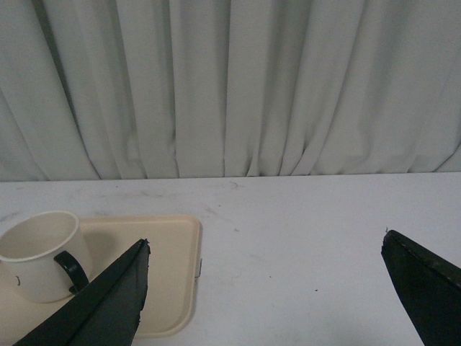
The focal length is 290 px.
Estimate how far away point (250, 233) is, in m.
0.489
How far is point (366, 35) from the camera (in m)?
0.462
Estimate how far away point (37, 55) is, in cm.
47.5
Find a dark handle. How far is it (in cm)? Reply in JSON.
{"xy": [63, 259], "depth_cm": 33.9}
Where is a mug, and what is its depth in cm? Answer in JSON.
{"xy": [45, 257], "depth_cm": 33.0}
